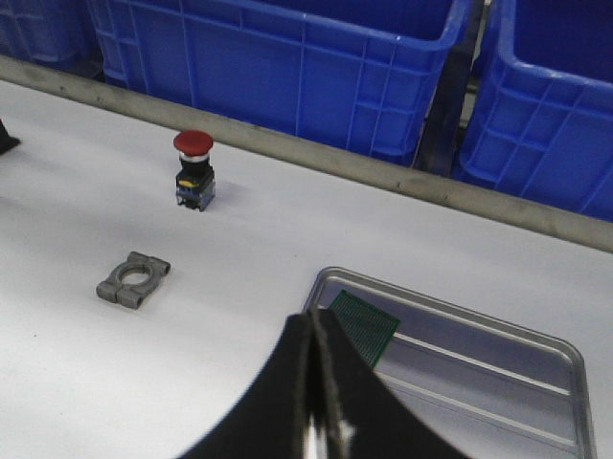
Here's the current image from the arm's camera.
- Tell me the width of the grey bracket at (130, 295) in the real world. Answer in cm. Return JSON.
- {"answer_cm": 5}
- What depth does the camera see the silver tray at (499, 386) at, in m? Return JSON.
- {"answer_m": 0.38}
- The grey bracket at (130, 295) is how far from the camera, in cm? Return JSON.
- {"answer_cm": 39}
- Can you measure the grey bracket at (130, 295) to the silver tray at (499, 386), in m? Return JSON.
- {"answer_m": 0.31}
